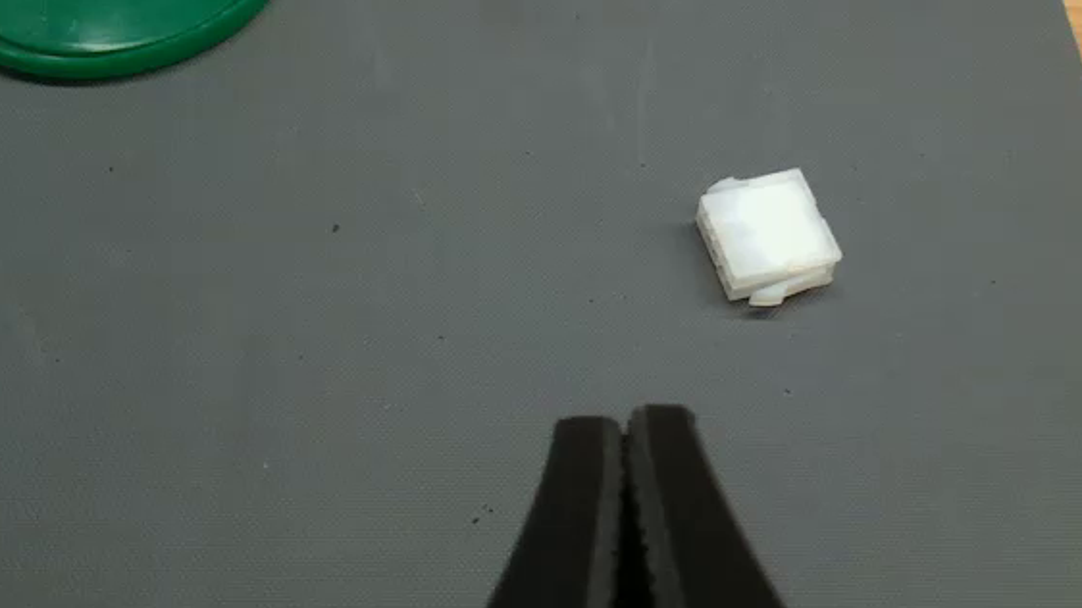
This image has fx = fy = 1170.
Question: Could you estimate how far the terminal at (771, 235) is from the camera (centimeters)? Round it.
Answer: 25

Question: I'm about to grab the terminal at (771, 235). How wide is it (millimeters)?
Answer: 26

